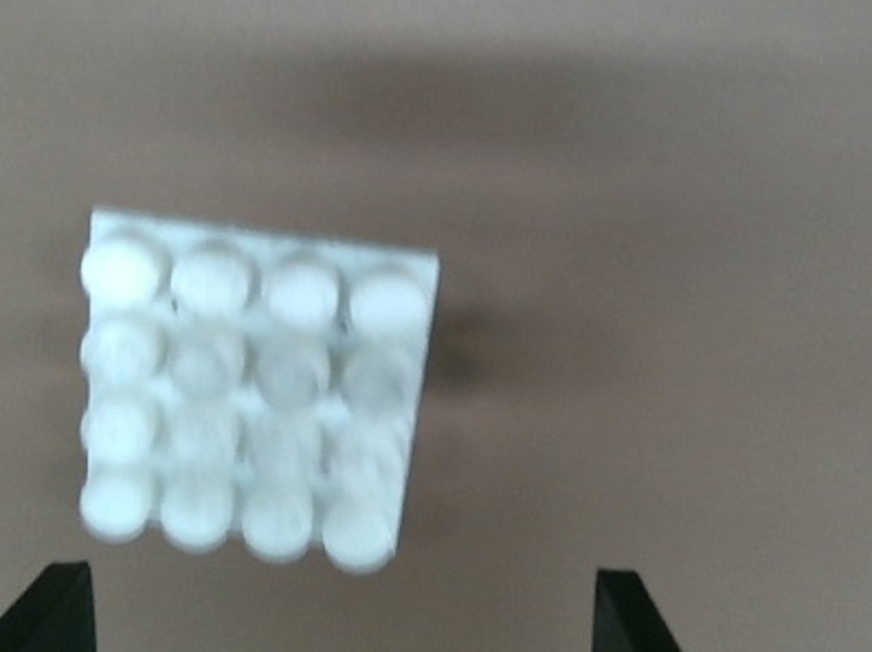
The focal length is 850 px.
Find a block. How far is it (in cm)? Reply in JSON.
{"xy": [253, 361], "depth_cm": 32.3}
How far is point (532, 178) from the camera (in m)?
0.31
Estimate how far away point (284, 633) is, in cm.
37.5
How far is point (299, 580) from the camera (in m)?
0.37
